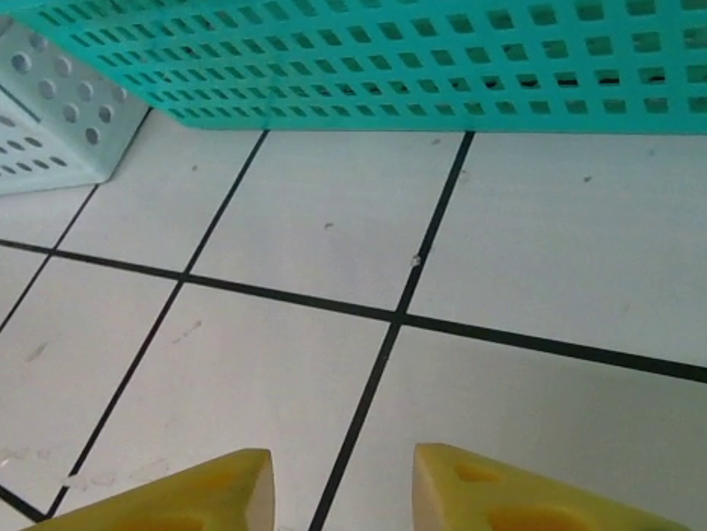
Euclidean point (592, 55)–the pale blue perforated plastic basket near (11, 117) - 243mm
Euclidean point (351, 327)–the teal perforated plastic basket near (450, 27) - 93mm
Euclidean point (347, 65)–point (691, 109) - 100mm
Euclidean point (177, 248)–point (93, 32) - 90mm
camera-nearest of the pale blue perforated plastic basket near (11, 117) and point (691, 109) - point (691, 109)
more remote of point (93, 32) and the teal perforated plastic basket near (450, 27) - point (93, 32)
